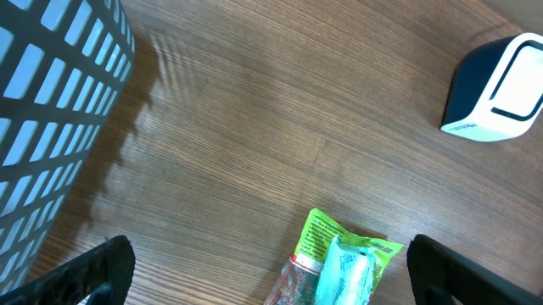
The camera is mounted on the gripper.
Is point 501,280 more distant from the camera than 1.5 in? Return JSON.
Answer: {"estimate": true}
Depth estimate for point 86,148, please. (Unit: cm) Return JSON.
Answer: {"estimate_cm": 28.2}
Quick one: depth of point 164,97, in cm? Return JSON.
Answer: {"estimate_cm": 31.7}
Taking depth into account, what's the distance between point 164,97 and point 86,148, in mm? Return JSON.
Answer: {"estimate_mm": 96}
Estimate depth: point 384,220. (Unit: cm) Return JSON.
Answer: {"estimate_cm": 37.7}
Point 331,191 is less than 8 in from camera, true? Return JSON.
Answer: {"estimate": false}
